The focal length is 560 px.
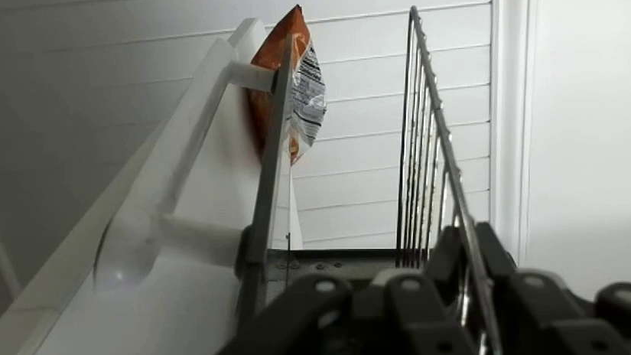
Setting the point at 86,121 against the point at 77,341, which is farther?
the point at 86,121

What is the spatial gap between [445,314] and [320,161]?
1149mm

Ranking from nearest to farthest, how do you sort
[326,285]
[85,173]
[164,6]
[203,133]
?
[326,285], [203,133], [164,6], [85,173]

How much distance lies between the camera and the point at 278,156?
22.1 cm

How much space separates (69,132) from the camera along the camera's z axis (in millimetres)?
1230

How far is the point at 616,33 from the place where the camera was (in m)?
1.08

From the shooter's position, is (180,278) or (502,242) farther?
(502,242)

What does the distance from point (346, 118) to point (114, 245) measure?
1.07m

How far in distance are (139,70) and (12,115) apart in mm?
285

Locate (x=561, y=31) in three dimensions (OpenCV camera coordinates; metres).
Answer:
(0.487, -0.289, 1.085)

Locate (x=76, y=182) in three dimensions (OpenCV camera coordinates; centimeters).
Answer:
(-52.4, 1.2, 128.3)

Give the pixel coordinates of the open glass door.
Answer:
[269,187]

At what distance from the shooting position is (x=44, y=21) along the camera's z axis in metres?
1.12

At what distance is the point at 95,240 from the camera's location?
19.1cm

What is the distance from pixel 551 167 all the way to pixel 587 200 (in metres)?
0.12

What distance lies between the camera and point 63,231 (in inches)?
52.83

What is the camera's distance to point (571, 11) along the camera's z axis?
1071 millimetres

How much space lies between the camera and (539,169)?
119.6cm
